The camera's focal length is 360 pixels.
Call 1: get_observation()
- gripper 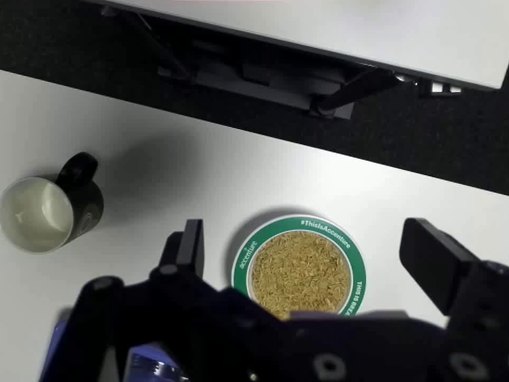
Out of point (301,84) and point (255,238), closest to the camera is point (255,238).
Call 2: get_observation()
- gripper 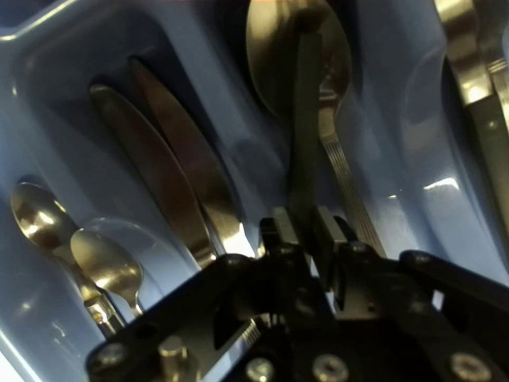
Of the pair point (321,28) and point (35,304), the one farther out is point (35,304).
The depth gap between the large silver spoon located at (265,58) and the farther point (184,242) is 1.4 inches.
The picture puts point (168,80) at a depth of 6.2 inches.
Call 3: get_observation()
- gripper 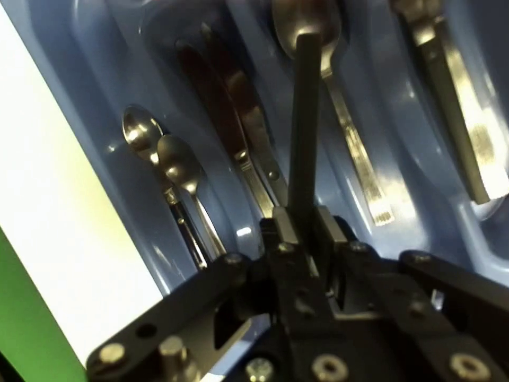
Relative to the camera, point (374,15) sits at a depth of 9.2 inches.
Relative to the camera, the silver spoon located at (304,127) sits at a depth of 6.6 inches.
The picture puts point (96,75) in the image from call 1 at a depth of 47.6 inches.
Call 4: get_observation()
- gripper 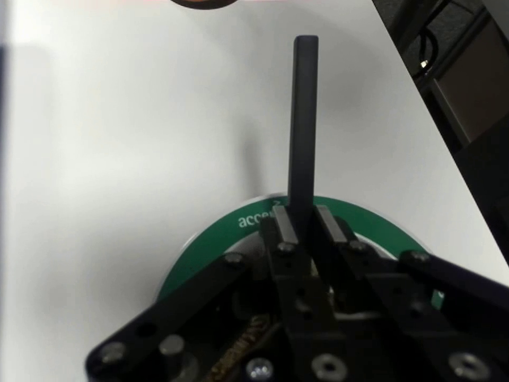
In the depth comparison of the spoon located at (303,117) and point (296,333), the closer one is point (296,333).
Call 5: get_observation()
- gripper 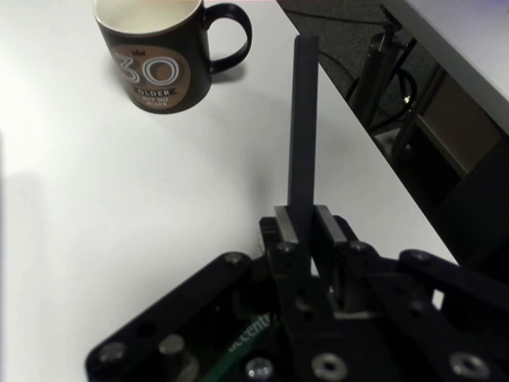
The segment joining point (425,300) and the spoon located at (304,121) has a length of 3.8 inches.
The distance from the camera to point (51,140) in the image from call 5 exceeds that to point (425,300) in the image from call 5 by 9.3 inches.
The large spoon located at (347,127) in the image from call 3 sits 10.2 inches from the camera.
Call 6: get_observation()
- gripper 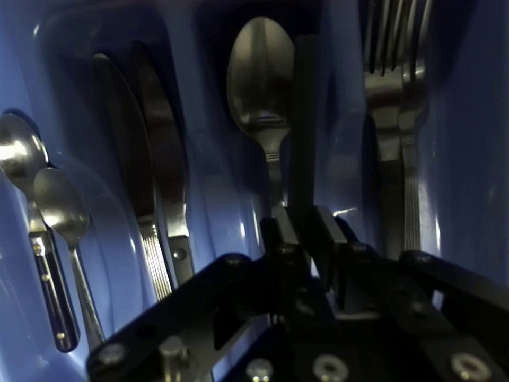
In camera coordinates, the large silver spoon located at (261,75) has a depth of 6.8 inches.
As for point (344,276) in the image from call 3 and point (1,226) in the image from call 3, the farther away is point (1,226) in the image from call 3.
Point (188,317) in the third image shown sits 3.7 inches from the camera.
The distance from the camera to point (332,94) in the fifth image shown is 13.9 inches.
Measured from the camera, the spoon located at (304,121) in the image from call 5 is 6.6 inches away.
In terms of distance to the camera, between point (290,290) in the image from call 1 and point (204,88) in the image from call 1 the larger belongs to point (204,88) in the image from call 1.
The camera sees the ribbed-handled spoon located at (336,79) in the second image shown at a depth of 6.0 inches.
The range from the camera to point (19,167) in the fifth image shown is 12.4 inches.
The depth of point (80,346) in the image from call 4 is 8.0 inches.
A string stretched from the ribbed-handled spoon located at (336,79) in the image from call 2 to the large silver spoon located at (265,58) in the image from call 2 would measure 1.2 inches.
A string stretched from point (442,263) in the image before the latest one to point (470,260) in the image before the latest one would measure 19.4 inches.
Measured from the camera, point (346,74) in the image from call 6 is 6.3 inches away.
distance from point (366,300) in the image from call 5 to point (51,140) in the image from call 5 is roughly 12.8 inches
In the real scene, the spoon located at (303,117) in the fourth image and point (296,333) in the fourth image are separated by 4.3 inches, point to point.
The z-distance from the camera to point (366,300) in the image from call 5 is 4.1 inches.
